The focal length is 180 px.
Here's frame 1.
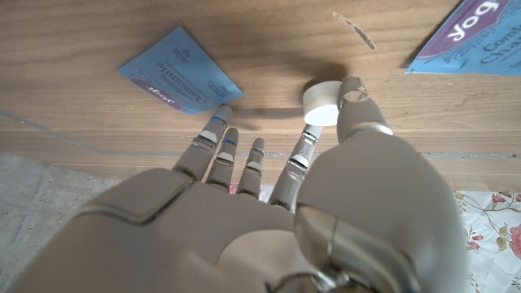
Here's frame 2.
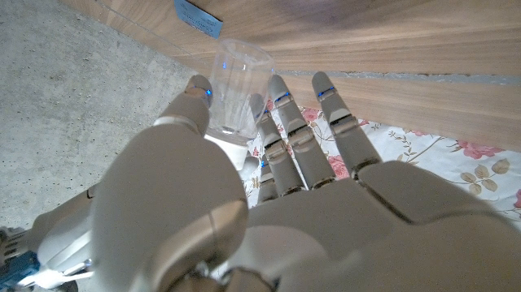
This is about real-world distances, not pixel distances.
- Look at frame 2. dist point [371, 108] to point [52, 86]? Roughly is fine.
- 84 centimeters
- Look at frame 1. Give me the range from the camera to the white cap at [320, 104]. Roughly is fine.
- 13 centimeters
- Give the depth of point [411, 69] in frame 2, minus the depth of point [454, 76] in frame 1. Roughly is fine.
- 7 centimeters
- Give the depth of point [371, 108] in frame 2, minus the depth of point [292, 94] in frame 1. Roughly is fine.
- 22 centimeters
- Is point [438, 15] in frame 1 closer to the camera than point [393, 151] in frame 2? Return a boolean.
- true
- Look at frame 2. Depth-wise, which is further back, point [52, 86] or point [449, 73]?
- point [52, 86]
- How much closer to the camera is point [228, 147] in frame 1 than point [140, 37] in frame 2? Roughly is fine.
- 35 centimeters
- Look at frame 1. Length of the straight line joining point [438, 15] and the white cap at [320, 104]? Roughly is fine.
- 7 centimeters
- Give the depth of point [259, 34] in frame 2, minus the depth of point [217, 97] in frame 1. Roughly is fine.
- 9 centimeters
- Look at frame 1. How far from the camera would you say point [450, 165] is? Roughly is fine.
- 30 centimeters
